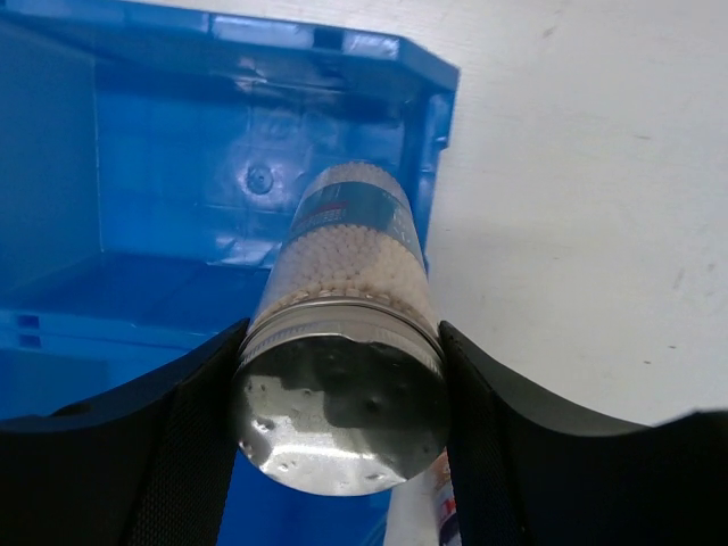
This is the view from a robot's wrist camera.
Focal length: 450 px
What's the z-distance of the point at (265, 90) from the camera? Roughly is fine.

About 29 cm.

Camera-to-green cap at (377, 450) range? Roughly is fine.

I don't see the green cap anywhere in the frame.

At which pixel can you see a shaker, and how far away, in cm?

(347, 257), 13 cm

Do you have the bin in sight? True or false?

True.

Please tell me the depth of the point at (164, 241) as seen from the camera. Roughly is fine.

The camera is 32 cm from the point at (164, 241).

